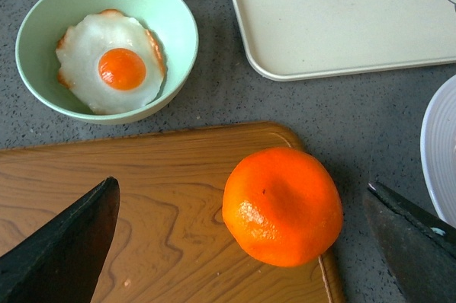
Input: In camera terms, does the TCP go up or down to point at the pale green bowl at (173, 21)?
Output: up
Input: Tell the distance of the fingers tips to the fried egg. I need it in mm. Number only.
Output: 179
Input: how far away is the pale green bowl from the camera in this shot
I need it in mm. Number only.
Output: 255
